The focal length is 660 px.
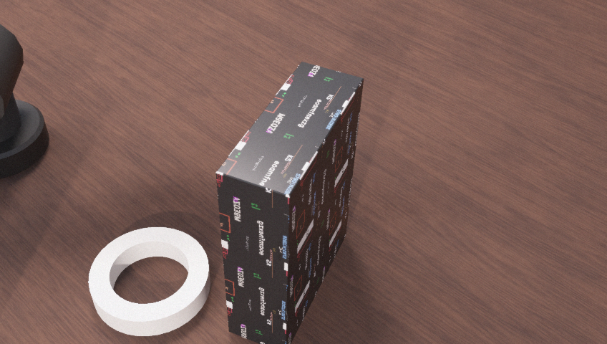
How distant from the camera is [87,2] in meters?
1.05

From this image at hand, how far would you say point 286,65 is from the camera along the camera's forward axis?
3.087 feet

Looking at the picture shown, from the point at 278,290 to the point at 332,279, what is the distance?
0.14 meters

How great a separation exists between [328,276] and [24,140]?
0.38m

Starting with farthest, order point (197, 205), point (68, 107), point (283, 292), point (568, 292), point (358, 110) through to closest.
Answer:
point (68, 107) → point (197, 205) → point (568, 292) → point (358, 110) → point (283, 292)

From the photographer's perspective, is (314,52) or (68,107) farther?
(314,52)

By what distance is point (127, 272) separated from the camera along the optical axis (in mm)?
667

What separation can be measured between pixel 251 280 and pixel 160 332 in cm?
12.6

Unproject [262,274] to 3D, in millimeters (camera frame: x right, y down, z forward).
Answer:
(-34, 84, 538)

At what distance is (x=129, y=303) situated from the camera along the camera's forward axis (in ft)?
2.01

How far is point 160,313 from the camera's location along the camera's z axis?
605 mm

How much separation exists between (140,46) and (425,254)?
0.53m

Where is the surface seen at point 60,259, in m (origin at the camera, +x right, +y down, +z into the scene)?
(-0.249, 0.090, 0.676)

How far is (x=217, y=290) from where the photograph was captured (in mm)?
655

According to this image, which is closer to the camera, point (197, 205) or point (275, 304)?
point (275, 304)

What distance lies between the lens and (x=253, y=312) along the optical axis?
580 mm

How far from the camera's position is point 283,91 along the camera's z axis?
1.806 ft
